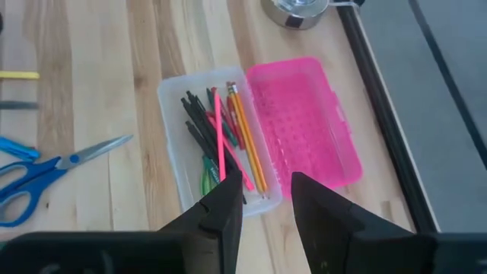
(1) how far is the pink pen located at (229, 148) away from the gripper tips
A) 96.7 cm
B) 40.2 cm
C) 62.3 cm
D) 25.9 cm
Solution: D) 25.9 cm
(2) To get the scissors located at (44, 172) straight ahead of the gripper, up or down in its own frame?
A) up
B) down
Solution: B) down
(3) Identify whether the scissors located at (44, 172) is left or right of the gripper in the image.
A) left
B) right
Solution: A) left
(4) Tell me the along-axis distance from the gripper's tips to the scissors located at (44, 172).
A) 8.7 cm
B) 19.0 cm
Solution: B) 19.0 cm
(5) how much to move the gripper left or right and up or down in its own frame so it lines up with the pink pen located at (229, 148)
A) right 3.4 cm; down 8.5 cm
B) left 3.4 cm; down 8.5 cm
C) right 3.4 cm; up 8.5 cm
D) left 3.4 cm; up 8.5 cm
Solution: B) left 3.4 cm; down 8.5 cm
